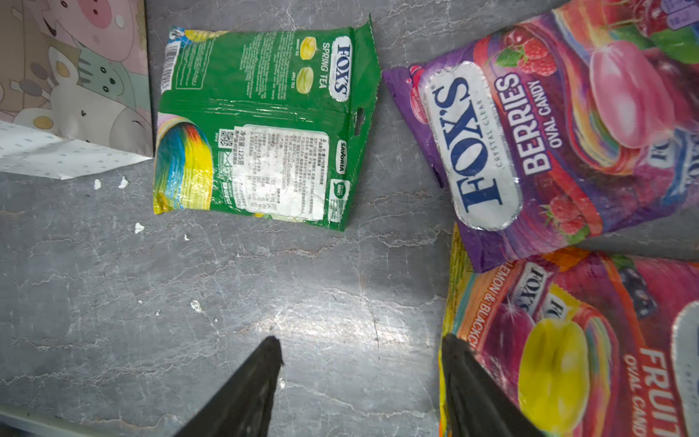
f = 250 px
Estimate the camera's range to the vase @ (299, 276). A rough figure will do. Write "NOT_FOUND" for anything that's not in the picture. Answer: NOT_FOUND
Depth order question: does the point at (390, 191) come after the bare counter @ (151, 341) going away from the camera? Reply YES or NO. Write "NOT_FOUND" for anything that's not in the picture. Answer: NO
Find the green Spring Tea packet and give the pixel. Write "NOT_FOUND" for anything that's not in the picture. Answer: (264, 124)
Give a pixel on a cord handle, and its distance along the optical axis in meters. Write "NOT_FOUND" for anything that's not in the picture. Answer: NOT_FOUND
